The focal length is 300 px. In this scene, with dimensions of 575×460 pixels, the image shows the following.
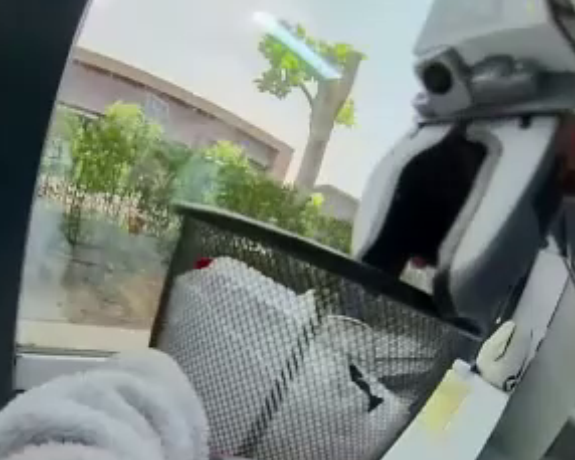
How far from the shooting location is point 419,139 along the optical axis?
0.638 ft

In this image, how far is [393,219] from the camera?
182 millimetres

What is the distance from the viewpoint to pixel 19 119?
13.8 cm

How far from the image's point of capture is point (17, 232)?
0.14m

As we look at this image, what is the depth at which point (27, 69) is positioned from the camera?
0.447 feet

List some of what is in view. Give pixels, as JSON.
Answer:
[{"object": "bin", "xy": [302, 356]}]

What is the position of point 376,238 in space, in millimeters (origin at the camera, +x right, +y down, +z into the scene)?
(49, 3, 177)

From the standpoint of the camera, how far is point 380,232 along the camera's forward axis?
177mm

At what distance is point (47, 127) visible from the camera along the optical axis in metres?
0.15

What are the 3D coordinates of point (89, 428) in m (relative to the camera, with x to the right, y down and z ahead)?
(-0.052, 0.054, 0.058)

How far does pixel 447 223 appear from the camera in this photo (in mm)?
191
